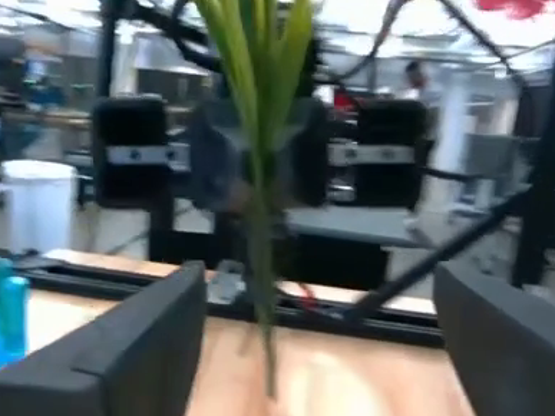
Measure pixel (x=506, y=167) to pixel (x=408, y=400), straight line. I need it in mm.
Around 3556 mm.
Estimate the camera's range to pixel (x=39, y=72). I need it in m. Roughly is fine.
Around 4.34 m.
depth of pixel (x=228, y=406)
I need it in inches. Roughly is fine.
Around 19 in.
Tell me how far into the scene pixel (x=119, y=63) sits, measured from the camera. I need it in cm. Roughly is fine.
Around 106 cm.
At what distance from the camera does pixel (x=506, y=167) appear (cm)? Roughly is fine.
Around 361 cm.
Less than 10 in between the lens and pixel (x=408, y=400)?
No.
